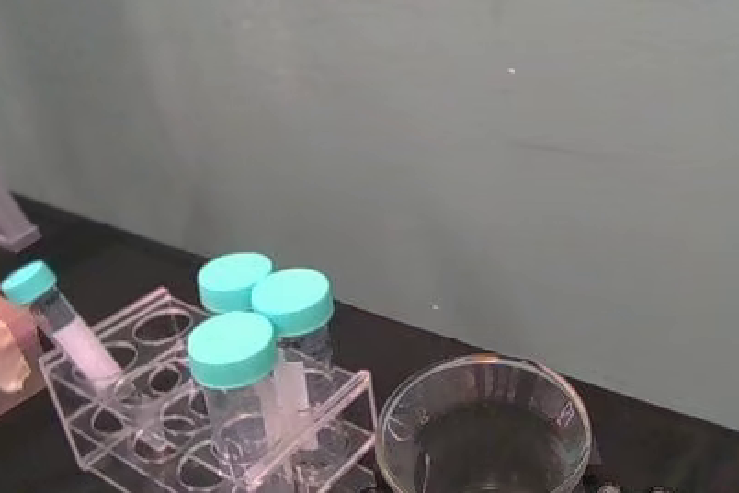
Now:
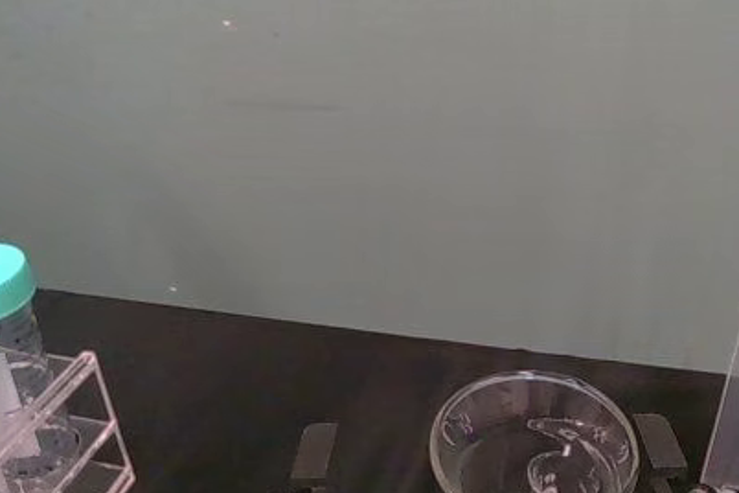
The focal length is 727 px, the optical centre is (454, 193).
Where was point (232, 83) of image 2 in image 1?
[511, 126]
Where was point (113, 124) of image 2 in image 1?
[404, 153]
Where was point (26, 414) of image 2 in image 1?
[313, 416]
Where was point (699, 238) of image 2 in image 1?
out of view
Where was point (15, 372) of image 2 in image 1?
[309, 377]
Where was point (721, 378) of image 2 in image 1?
out of view
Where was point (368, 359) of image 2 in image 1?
[608, 420]
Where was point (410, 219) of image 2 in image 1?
[671, 276]
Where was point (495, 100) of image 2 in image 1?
out of view
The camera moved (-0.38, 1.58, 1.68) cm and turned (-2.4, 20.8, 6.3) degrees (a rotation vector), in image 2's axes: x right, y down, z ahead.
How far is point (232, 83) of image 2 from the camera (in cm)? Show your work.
Same point in image 1: (511, 126)
Lens distortion: small
With the camera's turn undone = (511, 126) rotated by (2.4, -20.8, -6.3) degrees = (231, 100)
Disparity in y = 100 - 83 = 17 px
Pixels from centre = 100 - 193 = -93 px
Depth = (focal length × move down - pixels from centre × move ahead) / disparity = (727 × 1.58 - (-93) × 1.68) / 17 = (1148.66 - (-156.24)) / 17 = 1304.9 / 17 = 76.8 cm
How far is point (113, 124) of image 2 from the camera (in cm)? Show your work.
Same point in image 1: (404, 153)
Lens distortion: small
With the camera's turn undone = (404, 153) rotated by (2.4, -20.8, -6.3) degrees = (112, 139)
Disparity in y = 139 - 124 = 15 px
Pixels from centre = 139 - 193 = -54 px
Depth = (focal length × move down - pixels from centre × move ahead) / disparity = (727 × 1.58 - (-54) × 1.68) / 15 = (1148.66 - (-90.72)) / 15 = 1239.38 / 15 = 82.6 cm
